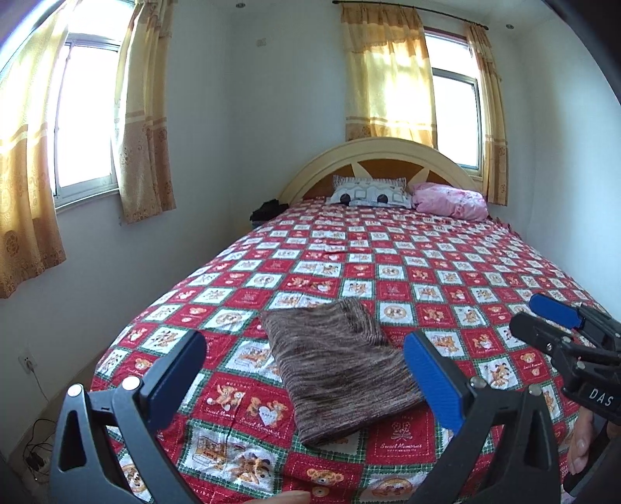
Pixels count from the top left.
Operator: Any folded brown garment in view?
Robot: Yep.
